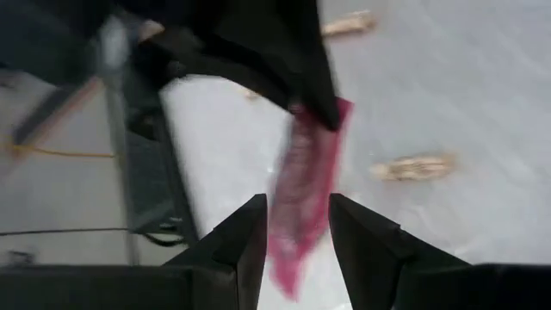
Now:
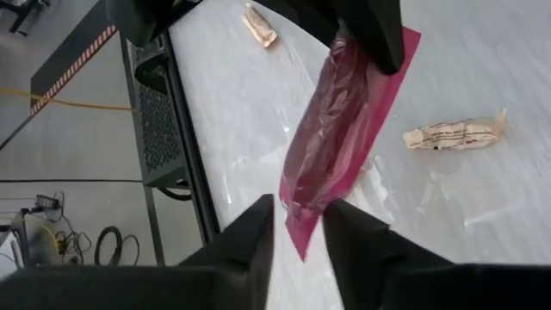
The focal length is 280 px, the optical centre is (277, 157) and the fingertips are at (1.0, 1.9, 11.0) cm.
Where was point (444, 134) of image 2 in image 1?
[404, 166]
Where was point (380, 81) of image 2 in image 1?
[329, 135]
